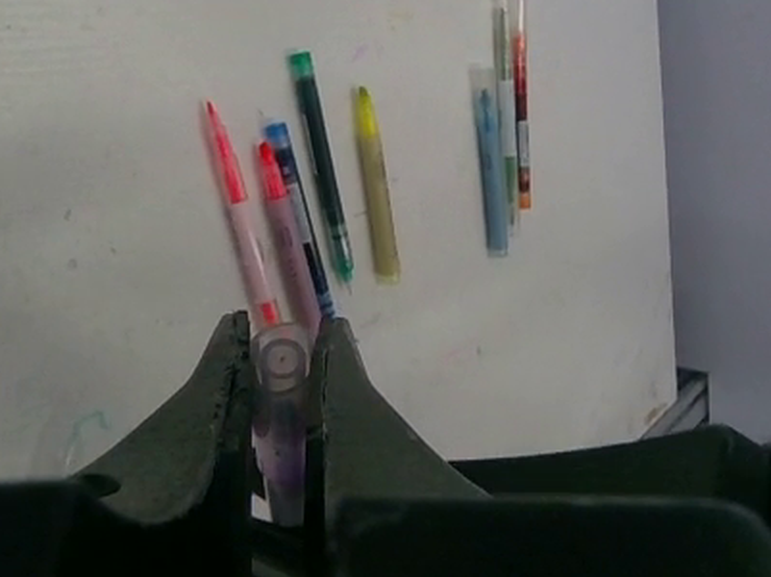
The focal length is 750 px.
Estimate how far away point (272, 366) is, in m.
0.110
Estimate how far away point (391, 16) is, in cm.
40.2
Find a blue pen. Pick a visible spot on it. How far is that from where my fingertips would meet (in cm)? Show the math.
Where the fingertips would meet: pixel (295, 318), depth ≈ 14.8 cm
Blue pen: pixel (481, 74), depth ≈ 46.2 cm
Ahead = object depth − fingertip depth = 46.2 − 14.8 = 31.4 cm
Right of the fingertips ≈ 9.7 cm
Down from the fingertips ≈ -9.9 cm
Straight-line distance = √(ahead² + right² + down²) = √(31.4² + 9.7² + (-9.9)²) = 34.3 cm
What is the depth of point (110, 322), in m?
0.293
